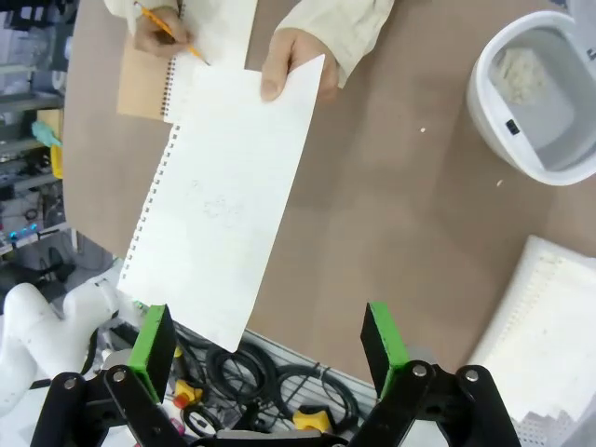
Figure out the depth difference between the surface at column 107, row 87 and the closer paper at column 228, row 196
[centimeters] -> 30.5
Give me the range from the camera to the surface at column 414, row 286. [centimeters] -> 42.1
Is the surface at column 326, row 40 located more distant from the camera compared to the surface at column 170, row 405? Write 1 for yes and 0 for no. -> 0
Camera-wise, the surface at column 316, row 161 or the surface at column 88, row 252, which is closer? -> surface at column 316, row 161
